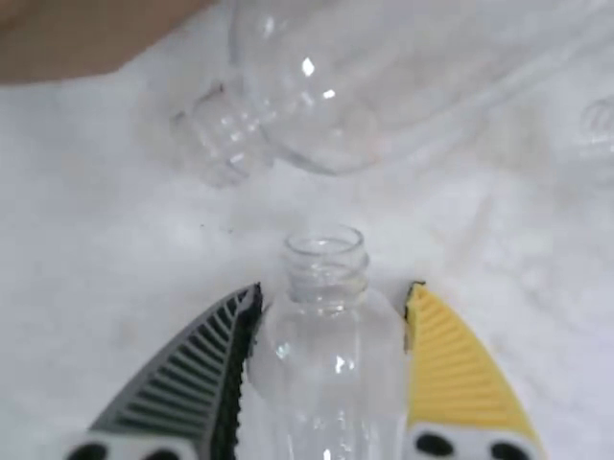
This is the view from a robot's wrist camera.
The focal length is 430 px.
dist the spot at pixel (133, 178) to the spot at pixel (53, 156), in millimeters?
23 millimeters
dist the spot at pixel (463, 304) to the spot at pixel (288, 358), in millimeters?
54 millimeters
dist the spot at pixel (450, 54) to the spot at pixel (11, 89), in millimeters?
112 millimeters
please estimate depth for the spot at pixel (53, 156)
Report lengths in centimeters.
12 centimeters
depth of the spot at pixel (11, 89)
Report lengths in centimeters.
11 centimeters
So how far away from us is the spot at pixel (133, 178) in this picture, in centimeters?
12 centimeters
